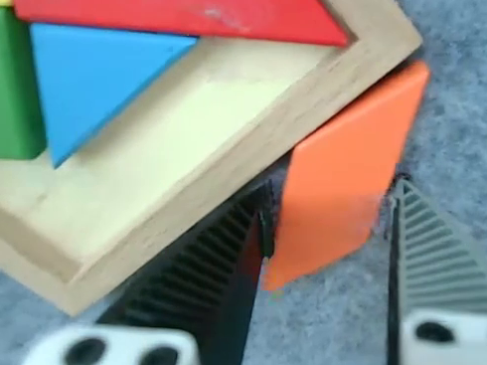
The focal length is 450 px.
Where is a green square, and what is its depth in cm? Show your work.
Pixel: (14, 135)
Edge pixels: (13, 15), (13, 158)
Span in pixels = 158 - 15 = 143 px
True span ~ 3.4 cm
Distance = focal length * true span / span in pixels = 450 * 3.4 / 143 = 10.7 cm
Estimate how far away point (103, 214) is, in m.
0.122
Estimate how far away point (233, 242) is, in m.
0.104
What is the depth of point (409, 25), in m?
0.093
